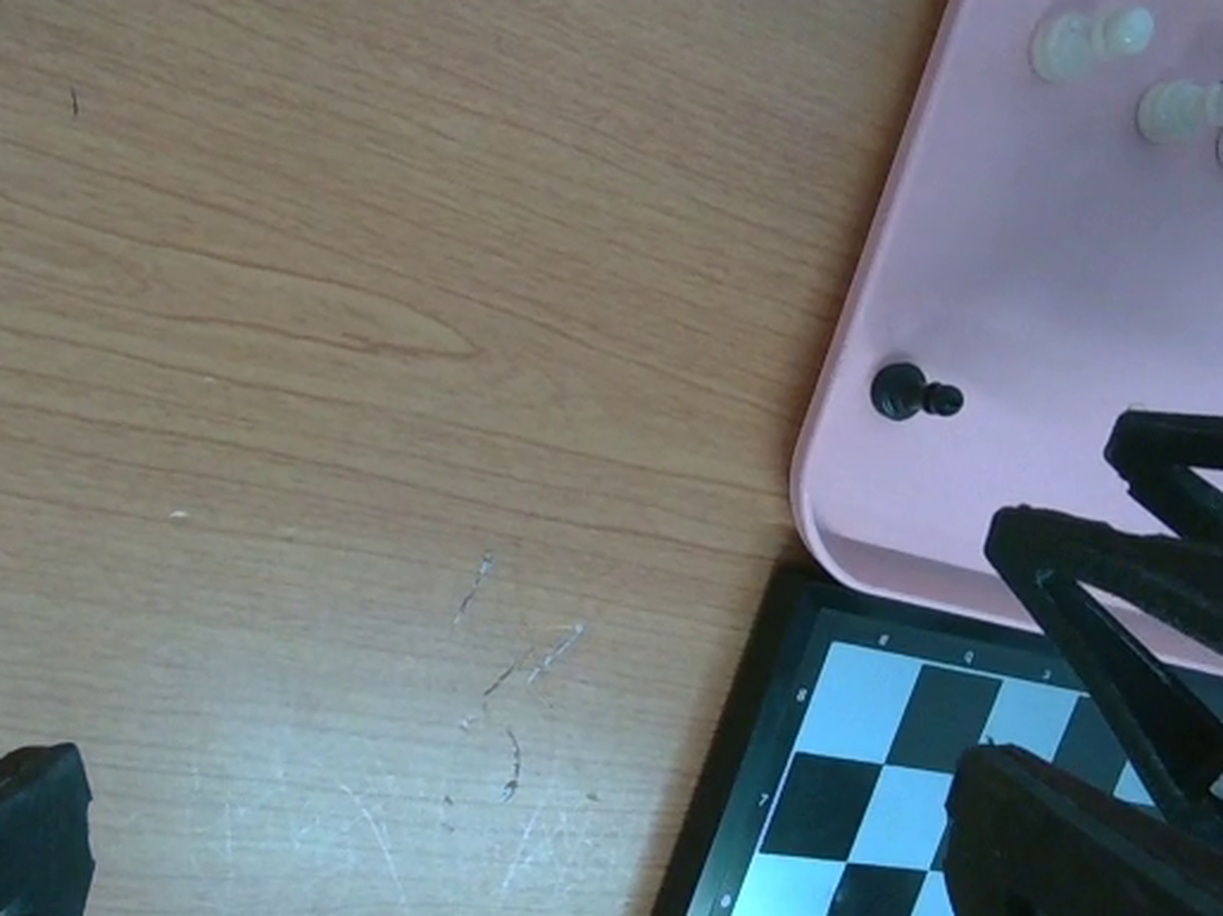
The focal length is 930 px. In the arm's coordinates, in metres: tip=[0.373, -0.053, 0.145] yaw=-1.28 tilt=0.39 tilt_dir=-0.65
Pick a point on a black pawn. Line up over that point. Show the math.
Black pawn: at (905, 393)
Spot straight below the gripper: (341, 504)
Offset right in the picture ≈ 0.148 m
Offset up in the picture ≈ 0.023 m
Picture right, in the arm's axes = (cos(yaw), sin(yaw)) = (cos(-1.28), sin(-1.28)) = (0.287, -0.958)
Picture up, in the arm's axes = (-sin(yaw), cos(yaw)) = (0.958, 0.287)
Move = offset right · picture right + offset up · picture up = 0.148 · (0.287, -0.958) + 0.023 · (0.958, 0.287) = (0.065, -0.135) m
Goal = tip + move = (0.373, -0.053) + (0.065, -0.135) = (0.438, -0.188) m
Length of the move = √(0.065² + (-0.135)²) = 0.150 m
Already lined up (within 0.02 m)? 0.150 ≥ 0.02, so no
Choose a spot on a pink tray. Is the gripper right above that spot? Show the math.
Pink tray: at (1074, 272)
Spot straight below the gripper: (341, 504)
Offset right in the picture ≈ 0.207 m
Offset up in the picture ≈ 0.055 m
Picture right, in the arm's axes = (cos(yaw), sin(yaw)) = (cos(-1.28), sin(-1.28)) = (0.287, -0.958)
Picture up, in the arm's axes = (-sin(yaw), cos(yaw)) = (0.958, 0.287)
Move = offset right · picture right + offset up · picture up = 0.207 · (0.287, -0.958) + 0.055 · (0.958, 0.287) = (0.112, -0.183) m
Goal = tip + move = (0.373, -0.053) + (0.112, -0.183) = (0.485, -0.236) m
Length of the move = √(0.112² + (-0.183)²) = 0.215 m
Lined up (within 0.02 m)? 0.215 ≥ 0.02, so no
